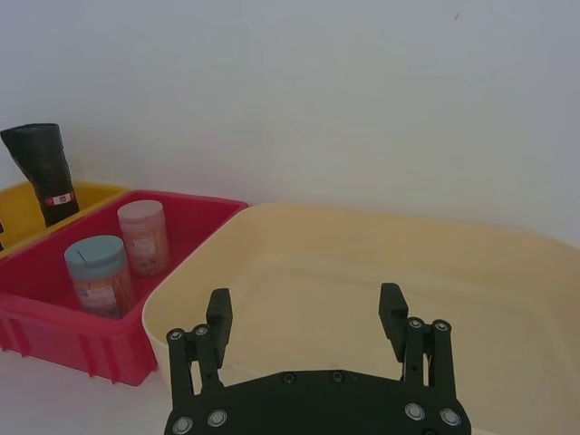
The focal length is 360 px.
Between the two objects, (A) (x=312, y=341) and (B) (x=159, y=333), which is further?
(A) (x=312, y=341)

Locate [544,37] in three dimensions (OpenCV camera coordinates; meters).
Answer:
(0.213, -0.152, 0.298)

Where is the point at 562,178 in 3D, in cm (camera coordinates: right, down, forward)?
(26.3, -3.9, 34.2)

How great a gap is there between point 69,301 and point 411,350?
0.374m

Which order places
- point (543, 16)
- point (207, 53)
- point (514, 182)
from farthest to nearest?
point (207, 53)
point (514, 182)
point (543, 16)

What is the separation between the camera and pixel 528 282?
0.359 m

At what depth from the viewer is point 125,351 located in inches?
10.41

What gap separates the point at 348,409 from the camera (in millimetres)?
101

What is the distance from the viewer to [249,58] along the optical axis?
0.391 m

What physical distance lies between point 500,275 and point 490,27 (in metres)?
0.238

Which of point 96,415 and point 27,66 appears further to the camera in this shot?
point 27,66

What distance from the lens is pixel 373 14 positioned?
1.088 feet

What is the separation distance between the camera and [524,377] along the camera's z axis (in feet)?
0.942

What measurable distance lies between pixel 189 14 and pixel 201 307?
31.5 cm

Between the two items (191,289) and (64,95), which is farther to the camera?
(64,95)

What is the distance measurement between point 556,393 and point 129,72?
54.0 cm

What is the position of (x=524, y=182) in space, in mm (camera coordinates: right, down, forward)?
(231, -35, 351)

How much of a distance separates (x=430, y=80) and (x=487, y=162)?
0.327 ft

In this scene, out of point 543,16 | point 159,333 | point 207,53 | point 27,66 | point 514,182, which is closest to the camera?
point 159,333

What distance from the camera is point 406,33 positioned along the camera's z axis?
328mm

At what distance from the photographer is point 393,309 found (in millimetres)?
156

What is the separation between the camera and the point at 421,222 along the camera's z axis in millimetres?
385

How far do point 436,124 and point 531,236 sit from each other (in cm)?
14.5
